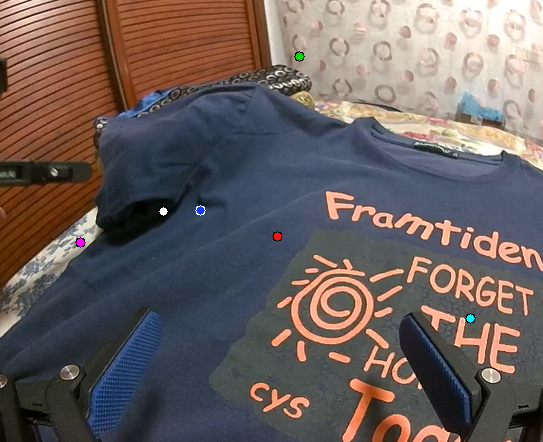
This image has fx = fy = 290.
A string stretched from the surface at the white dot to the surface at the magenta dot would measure 11 centimetres.
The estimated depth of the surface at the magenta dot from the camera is 27 centimetres.
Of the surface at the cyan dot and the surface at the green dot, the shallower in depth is the surface at the cyan dot.
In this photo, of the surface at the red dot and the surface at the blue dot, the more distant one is the surface at the blue dot.
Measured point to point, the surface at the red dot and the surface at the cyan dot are 15 centimetres apart.
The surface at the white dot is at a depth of 28 centimetres.
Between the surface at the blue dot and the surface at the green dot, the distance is 216 centimetres.
